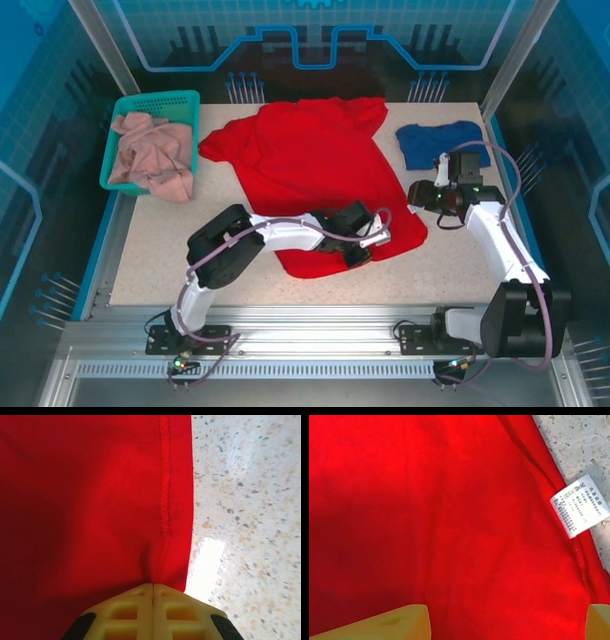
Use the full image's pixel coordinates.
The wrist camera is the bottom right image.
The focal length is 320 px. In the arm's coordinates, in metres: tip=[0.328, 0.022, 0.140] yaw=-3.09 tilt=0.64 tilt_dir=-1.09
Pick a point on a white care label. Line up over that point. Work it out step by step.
White care label: pixel (582, 505)
Spot straight below the gripper: (563, 574)
Offset right in the picture ≈ 0.015 m
Offset up in the picture ≈ 0.044 m
Picture right, in the arm's axes = (cos(yaw), sin(yaw)) = (cos(-3.09), sin(-3.09)) = (-0.999, -0.052)
Picture up, in the arm's axes = (-sin(yaw), cos(yaw)) = (0.052, -0.999)
Move = offset right * picture right + offset up * picture up = 0.015 * (-0.999, -0.052) + 0.044 * (0.052, -0.999) = (-0.013, -0.045) m
Target = tip + move = (0.328, 0.022) + (-0.013, -0.045) = (0.315, -0.023) m
Distance to move = sqrt((-0.013)^2 + (-0.045)^2) = 0.047 m
Lined up before the move (within 0.02 m)? 0.047 >= 0.02, so no
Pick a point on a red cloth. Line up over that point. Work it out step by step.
Red cloth: pixel (388, 450)
Spot straight below the gripper: (563, 574)
Offset right in the picture ≈ -0.141 m
Offset up in the picture ≈ 0.099 m
Picture right, in the arm's axes = (cos(yaw), sin(yaw)) = (cos(-3.09), sin(-3.09)) = (-0.999, -0.052)
Picture up, in the arm's axes = (-sin(yaw), cos(yaw)) = (0.052, -0.999)
Move = offset right * picture right + offset up * picture up = -0.141 * (-0.999, -0.052) + 0.099 * (0.052, -0.999) = (0.146, -0.092) m
Target = tip + move = (0.328, 0.022) + (0.146, -0.092) = (0.474, -0.070) m
Distance to move = sqrt(0.146^2 + (-0.092)^2) = 0.173 m
Lined up before the move (within 0.02 m)? 0.173 >= 0.02, so no
